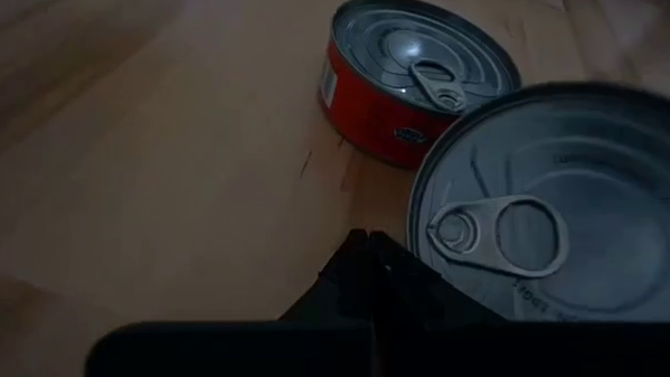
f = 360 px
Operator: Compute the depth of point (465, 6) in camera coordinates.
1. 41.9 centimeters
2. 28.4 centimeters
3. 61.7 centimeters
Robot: 2. 28.4 centimeters
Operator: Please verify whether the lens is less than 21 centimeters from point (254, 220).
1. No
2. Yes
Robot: 2. Yes
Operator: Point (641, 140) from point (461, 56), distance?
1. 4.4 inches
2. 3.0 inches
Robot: 2. 3.0 inches
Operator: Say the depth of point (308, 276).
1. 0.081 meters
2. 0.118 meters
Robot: 2. 0.118 meters
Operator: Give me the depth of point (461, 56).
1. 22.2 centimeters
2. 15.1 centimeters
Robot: 2. 15.1 centimeters
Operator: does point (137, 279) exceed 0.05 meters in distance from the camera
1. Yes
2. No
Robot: 1. Yes
